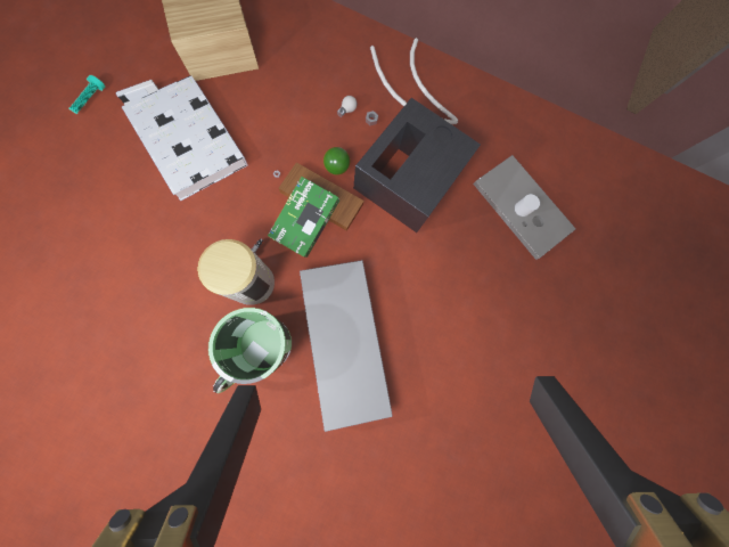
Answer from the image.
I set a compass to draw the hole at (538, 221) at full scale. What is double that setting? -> 20 millimetres
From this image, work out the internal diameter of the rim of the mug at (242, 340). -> 79 millimetres
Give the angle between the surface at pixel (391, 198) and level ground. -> 89°
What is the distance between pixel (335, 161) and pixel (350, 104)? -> 119 millimetres
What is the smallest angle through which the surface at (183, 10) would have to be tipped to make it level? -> 0°
